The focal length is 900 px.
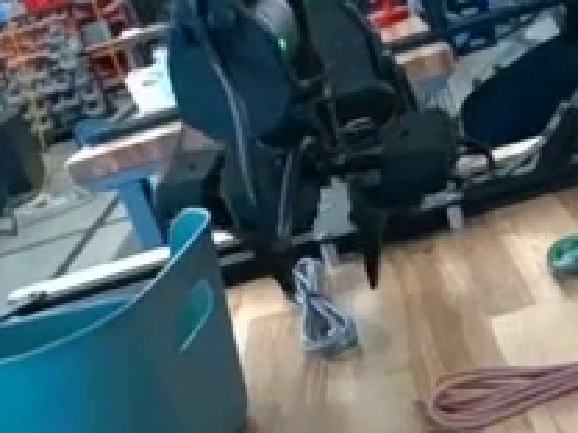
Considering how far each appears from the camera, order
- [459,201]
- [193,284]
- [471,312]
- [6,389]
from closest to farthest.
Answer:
[6,389], [193,284], [471,312], [459,201]

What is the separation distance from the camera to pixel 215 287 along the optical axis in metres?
0.493

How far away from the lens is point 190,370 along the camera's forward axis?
450 mm

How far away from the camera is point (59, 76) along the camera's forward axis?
5338 mm

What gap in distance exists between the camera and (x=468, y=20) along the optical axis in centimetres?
188.5

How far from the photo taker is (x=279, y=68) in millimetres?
477

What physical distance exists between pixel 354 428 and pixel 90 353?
161 millimetres

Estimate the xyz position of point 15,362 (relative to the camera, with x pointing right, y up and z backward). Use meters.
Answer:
(-0.112, -0.061, -0.379)

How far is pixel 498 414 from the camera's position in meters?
0.440

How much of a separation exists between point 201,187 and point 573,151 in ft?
1.121

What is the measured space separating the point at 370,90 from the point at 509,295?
196 mm

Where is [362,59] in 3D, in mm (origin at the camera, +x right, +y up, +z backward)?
(57, 116, -691)

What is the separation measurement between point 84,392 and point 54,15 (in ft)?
16.958

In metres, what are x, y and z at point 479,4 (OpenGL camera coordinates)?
(0.403, 0.443, -1.930)

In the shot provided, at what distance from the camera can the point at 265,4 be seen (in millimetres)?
484

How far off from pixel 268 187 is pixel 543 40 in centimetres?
167.4

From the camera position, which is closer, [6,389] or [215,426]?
[6,389]

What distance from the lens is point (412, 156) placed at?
1.771ft

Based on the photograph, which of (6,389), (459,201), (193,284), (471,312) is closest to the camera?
(6,389)

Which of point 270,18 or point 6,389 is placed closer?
point 6,389

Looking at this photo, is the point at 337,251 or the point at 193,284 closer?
the point at 193,284

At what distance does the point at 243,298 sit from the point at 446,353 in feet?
0.831

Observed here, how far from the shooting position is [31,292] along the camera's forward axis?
2.966 feet
